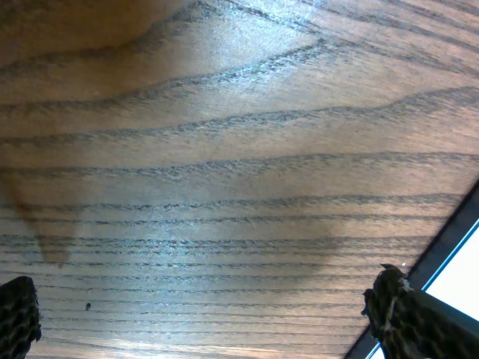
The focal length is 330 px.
### tool tip to the phone, distance please
(Unit: inches)
4.3 inches.

